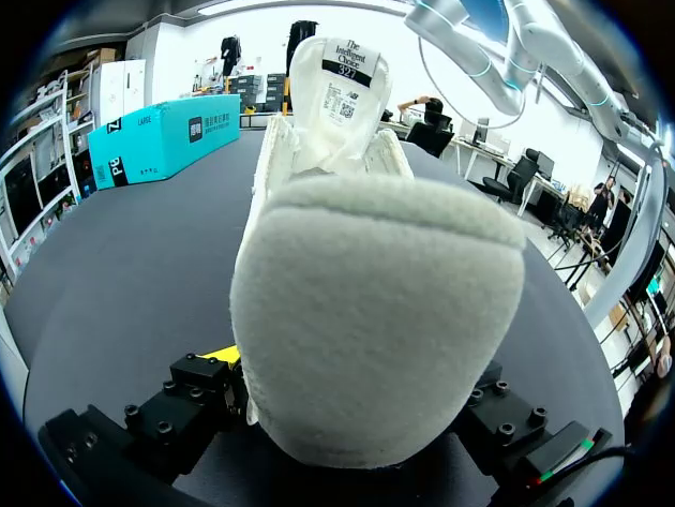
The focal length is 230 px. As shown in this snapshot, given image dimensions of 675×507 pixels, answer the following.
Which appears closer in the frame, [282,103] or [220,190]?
[220,190]

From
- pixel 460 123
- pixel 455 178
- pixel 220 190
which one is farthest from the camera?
pixel 460 123

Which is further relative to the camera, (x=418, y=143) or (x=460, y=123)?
(x=460, y=123)

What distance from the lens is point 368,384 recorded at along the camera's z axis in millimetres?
42

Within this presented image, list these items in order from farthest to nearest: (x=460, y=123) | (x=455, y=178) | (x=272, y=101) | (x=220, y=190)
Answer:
(x=460, y=123), (x=272, y=101), (x=455, y=178), (x=220, y=190)

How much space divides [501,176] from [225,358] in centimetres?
373.6

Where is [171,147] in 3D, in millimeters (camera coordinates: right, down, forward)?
(-317, -207, 313)

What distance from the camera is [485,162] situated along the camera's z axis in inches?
107.10

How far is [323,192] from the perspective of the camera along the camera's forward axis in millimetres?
43

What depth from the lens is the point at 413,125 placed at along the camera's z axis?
188.7 cm

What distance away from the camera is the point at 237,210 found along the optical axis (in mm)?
252

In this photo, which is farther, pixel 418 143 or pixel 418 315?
pixel 418 143

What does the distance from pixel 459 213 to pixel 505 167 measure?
3681mm

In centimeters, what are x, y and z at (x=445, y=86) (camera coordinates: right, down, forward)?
(148.5, -233.3, 223.6)

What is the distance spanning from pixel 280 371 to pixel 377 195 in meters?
0.043

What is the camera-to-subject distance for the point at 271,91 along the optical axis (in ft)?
6.880

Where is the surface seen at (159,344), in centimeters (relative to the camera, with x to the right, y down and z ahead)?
(-12.1, 6.1, 10.9)

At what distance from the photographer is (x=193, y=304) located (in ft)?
0.461

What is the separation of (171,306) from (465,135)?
12.050 feet

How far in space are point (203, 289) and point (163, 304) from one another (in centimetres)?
3.7

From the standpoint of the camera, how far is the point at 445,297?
39 millimetres

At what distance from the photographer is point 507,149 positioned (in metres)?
2.670

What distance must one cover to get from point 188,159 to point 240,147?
174mm
